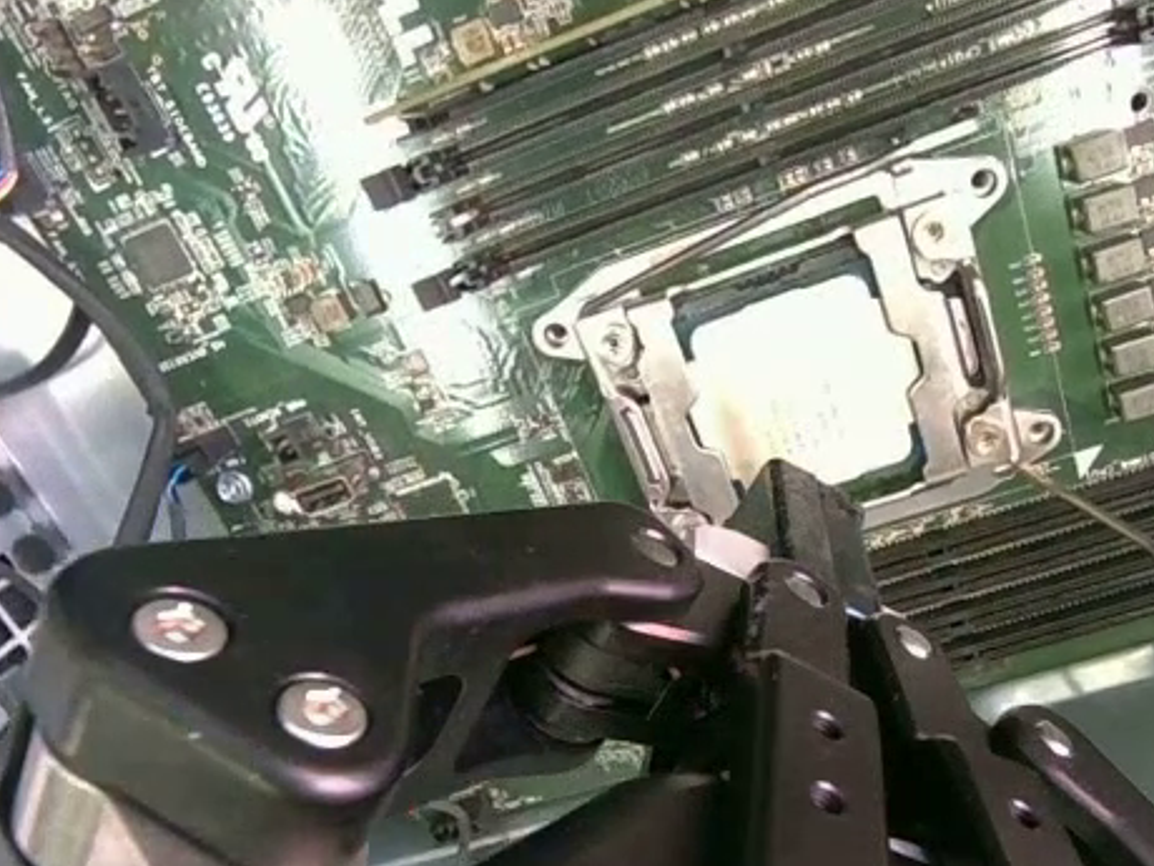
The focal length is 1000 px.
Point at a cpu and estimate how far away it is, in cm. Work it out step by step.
Position in the image: (799, 392)
Edges: (690, 406), (917, 366)
Apparent size = sqrt((917 - 690)**2 + (406 - 366)**2) = 230 px
True size ~ 5.0 cm
Distance = focal length * true size / apparent size = 1000 * 5.0 / 230 = 21.7 cm
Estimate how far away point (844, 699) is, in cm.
10.0
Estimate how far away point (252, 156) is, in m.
0.204
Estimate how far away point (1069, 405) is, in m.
0.223
